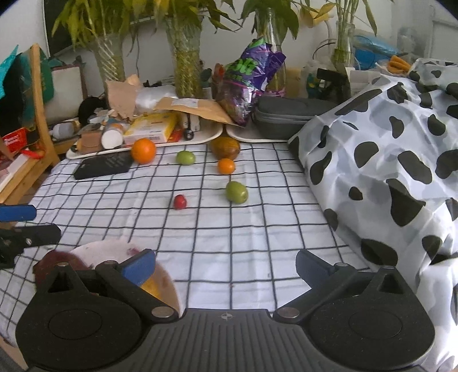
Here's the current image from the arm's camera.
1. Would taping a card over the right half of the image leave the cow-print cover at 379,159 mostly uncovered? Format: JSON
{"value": "no"}
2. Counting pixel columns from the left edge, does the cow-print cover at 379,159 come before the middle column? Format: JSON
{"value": "no"}
